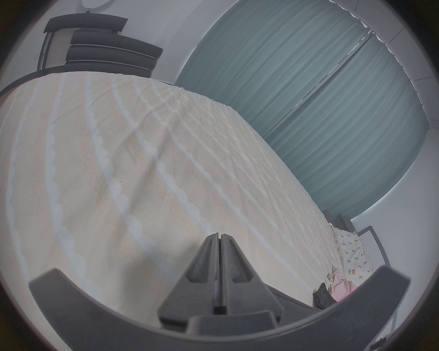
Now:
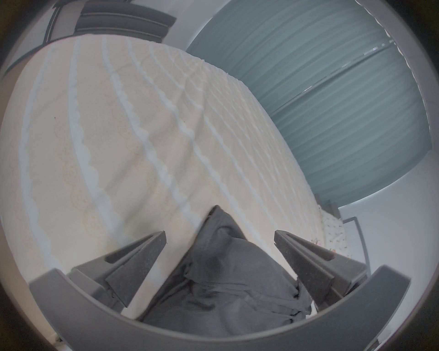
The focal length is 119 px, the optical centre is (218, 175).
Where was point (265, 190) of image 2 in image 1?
[260, 250]
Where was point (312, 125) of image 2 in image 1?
[310, 139]
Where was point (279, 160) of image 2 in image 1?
[279, 191]
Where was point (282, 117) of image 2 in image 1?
[278, 136]
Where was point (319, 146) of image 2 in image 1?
[321, 160]
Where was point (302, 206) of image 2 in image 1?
[313, 239]
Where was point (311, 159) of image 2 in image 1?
[315, 175]
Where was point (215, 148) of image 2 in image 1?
[169, 214]
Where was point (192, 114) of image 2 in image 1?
[138, 165]
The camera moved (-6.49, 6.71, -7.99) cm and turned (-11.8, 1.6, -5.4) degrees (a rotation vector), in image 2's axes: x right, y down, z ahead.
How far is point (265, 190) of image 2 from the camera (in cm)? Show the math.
Match in image 1: (260, 250)
Lens distortion: too large to triangulate
Estimated depth ≈ 31.1 cm
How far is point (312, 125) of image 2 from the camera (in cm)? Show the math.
Match in image 1: (310, 139)
Lens distortion: too large to triangulate
Estimated depth ≈ 110.9 cm
